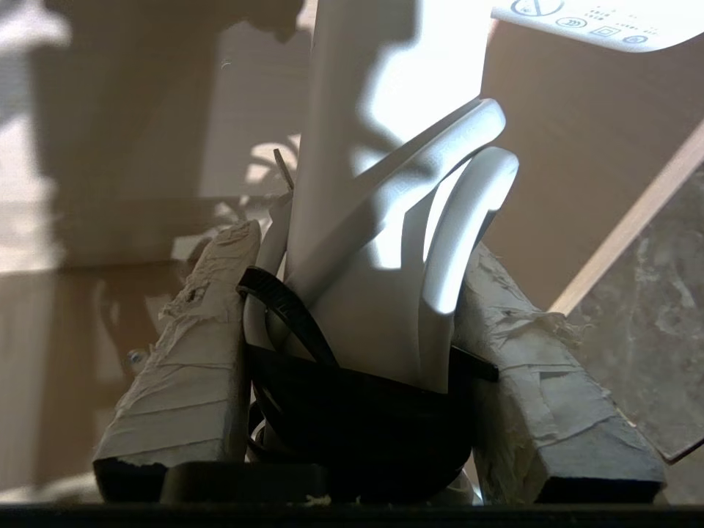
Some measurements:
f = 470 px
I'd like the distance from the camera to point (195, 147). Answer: I'd estimate 248 millimetres.
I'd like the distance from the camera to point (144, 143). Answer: I'd estimate 234 millimetres.
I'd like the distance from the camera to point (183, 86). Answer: I'd estimate 223 millimetres.
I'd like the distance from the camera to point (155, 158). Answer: I'd estimate 243 millimetres.
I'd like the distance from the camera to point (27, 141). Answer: I'd estimate 208 millimetres.
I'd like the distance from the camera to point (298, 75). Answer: I'd estimate 245 millimetres.
